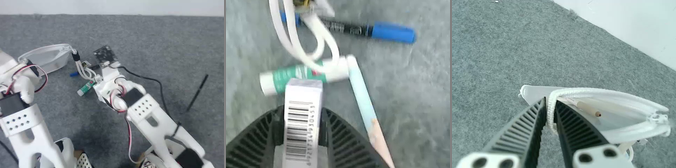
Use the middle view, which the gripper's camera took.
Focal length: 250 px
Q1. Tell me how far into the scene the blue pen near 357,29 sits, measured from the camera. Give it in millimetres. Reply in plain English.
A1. The distance from the camera to the blue pen near 357,29 is 242mm.

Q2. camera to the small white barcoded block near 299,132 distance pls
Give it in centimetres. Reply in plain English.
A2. In this image, the depth of the small white barcoded block near 299,132 is roughly 12.2cm.

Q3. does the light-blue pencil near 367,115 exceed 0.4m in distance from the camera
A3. No

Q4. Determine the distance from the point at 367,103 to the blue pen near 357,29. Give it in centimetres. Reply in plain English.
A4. The blue pen near 357,29 lies at a distance from the point at 367,103 of about 7.2cm.

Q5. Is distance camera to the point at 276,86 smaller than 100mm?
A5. No

